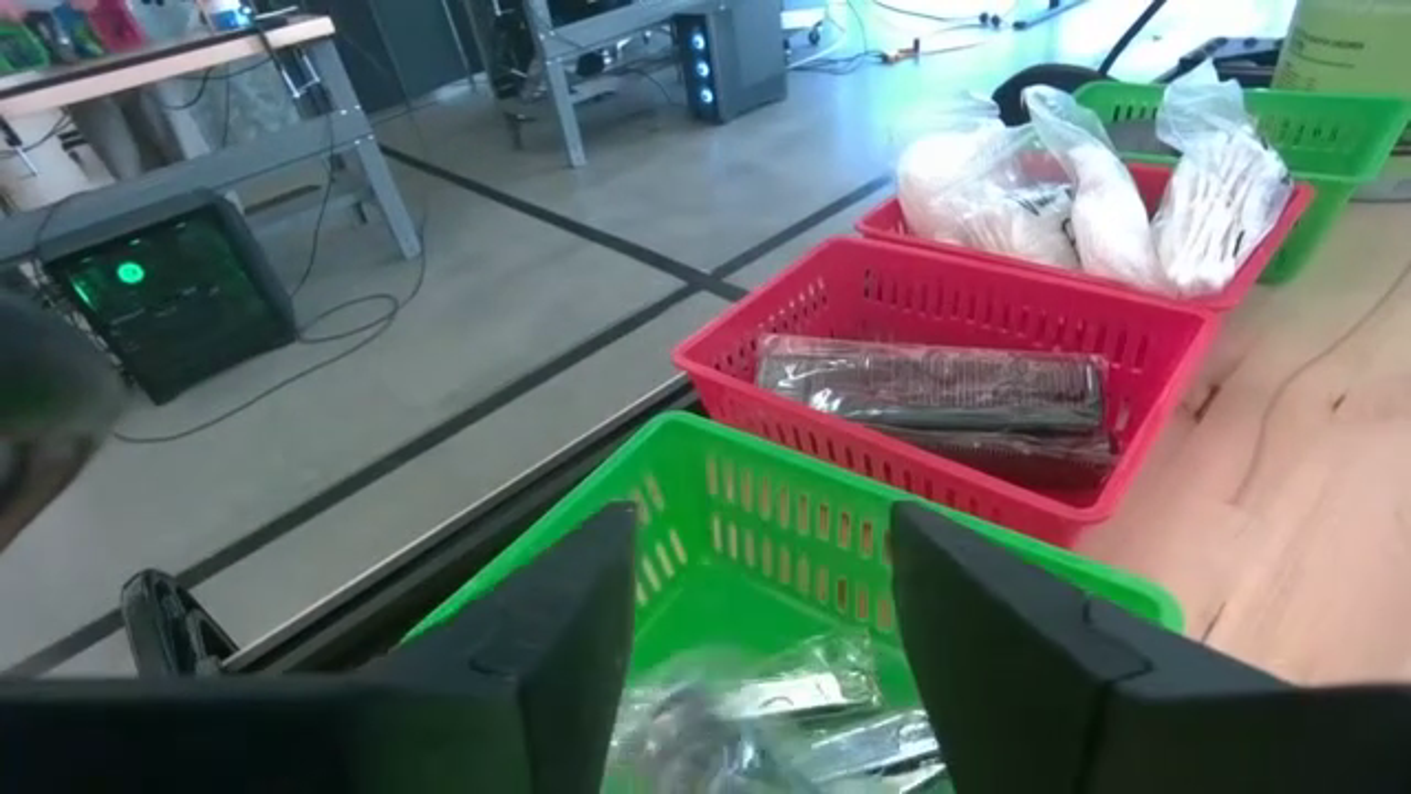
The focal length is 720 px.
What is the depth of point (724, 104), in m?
3.526
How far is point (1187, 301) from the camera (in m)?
0.238
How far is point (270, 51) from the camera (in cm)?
225.5
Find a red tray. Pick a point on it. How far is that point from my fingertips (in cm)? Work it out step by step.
Where the fingertips would meet: at (776, 528), depth ≈ 11.0 cm
Red tray: at (865, 290), depth ≈ 32.0 cm
Ahead = object depth − fingertip depth = 32.0 − 11.0 = 21.0 cm
Right of the fingertips ≈ 5.9 cm
Down from the fingertips ≈ -7.0 cm
Distance = √(ahead² + right² + down²) = √(21.0² + 5.9² + (-7.0)²) = 22.9 cm
